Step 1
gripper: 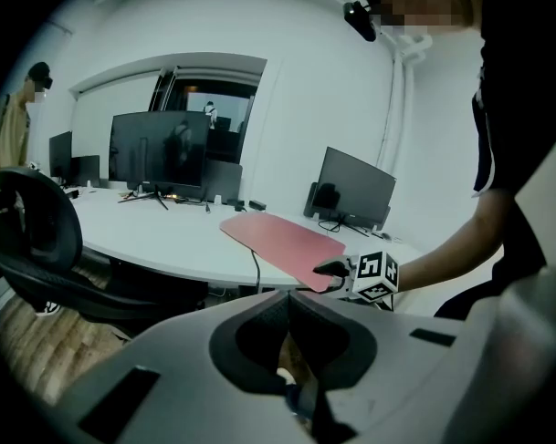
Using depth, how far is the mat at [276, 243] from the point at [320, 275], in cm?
19.4 cm
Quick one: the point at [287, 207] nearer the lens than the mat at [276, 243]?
No
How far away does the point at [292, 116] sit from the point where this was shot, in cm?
78.9 cm
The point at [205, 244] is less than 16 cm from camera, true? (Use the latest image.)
No
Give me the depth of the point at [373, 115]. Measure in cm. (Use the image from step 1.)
85.1 cm
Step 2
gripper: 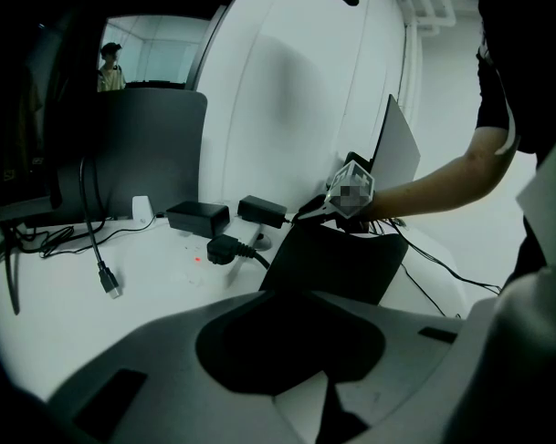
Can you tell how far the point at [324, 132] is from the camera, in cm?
45.9 cm
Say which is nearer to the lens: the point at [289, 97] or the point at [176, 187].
The point at [176, 187]
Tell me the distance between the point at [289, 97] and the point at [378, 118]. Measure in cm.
63.0 cm
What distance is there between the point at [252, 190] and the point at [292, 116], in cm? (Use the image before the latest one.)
57.0 cm
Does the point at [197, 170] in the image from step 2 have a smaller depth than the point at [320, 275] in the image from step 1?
Yes
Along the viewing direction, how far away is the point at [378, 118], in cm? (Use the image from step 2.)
57.6 cm
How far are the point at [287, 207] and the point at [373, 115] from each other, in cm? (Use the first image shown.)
109.1 cm
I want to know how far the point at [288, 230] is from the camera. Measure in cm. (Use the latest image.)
33.3 cm
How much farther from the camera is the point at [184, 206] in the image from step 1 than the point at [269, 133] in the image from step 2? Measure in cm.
28.1 cm
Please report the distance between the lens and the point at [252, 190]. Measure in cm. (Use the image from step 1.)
91.5 cm
